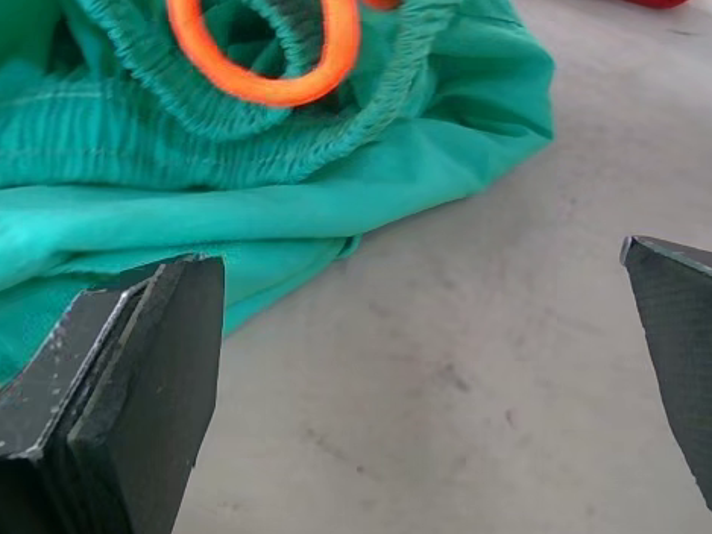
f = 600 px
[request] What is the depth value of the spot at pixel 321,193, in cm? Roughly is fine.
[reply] about 15 centimeters
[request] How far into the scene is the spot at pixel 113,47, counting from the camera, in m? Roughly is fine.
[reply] about 0.14 meters
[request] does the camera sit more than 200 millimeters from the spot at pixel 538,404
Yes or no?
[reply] no
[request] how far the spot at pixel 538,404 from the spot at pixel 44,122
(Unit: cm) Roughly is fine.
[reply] about 14 centimeters
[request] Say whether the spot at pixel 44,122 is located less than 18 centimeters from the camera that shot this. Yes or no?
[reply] yes
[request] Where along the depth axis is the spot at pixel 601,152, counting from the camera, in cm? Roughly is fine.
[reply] about 23 centimeters
